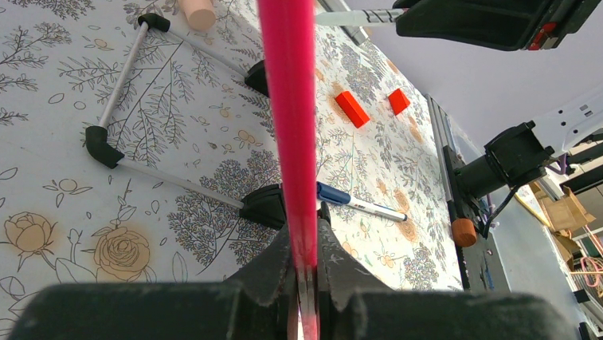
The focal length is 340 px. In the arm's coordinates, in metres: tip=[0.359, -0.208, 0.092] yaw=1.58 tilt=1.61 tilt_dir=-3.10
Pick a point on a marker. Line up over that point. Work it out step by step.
Marker: at (331, 195)
Where the gripper would land: (215, 293)
Error right in the picture: about 0.090 m
Error up in the picture: about 0.118 m
Picture right, in the arm's axes = (cos(yaw), sin(yaw)) = (cos(1.58), sin(1.58)) = (-0.009, 1.000)
Picture up, in the arm's axes = (-sin(yaw), cos(yaw)) = (-1.000, -0.009)
Move = error right * picture right + error up * picture up = 0.090 * (-0.009, 1.000) + 0.118 * (-1.000, -0.009) = (-0.119, 0.089) m
Goal = tip + move = (0.359, -0.208) + (-0.119, 0.089) = (0.240, -0.119) m
Length of the move = sqrt((-0.119)^2 + 0.089^2) = 0.149 m
Lined up before the move (within 0.02 m)? 0.149 >= 0.02, so no
